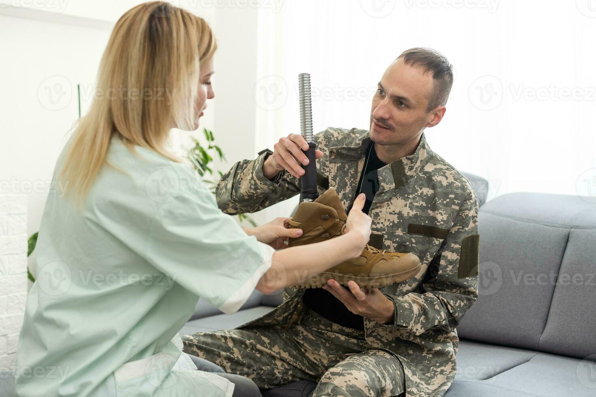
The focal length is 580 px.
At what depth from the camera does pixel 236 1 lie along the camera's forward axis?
339cm

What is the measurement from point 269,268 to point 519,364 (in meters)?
1.09

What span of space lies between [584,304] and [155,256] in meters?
1.38

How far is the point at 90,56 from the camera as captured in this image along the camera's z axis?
303cm

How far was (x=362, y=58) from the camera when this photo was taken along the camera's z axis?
285cm

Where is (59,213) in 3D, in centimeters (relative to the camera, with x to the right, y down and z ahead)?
(-42, 3, 101)

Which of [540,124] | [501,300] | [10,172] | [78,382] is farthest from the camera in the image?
[10,172]

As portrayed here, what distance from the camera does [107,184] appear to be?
0.97 metres

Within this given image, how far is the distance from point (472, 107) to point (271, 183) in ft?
4.15

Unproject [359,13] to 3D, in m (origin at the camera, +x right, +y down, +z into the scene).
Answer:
(0.30, -0.90, 2.85)

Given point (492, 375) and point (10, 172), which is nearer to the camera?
point (492, 375)

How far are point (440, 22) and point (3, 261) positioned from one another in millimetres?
2139

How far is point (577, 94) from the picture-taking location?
2225 mm

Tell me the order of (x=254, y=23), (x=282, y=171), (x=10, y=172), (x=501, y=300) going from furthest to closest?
1. (x=254, y=23)
2. (x=10, y=172)
3. (x=501, y=300)
4. (x=282, y=171)

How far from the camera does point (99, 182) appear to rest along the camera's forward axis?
3.19 ft

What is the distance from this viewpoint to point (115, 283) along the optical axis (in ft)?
3.28

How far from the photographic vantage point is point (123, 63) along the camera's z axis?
3.35ft

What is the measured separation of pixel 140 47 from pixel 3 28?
6.79 feet

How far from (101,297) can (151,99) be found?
35cm

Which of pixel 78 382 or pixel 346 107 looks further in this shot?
pixel 346 107

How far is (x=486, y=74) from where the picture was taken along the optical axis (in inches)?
96.6

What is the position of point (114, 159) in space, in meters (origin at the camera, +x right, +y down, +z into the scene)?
(-0.31, -0.07, 0.99)

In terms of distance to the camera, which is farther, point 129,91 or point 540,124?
point 540,124
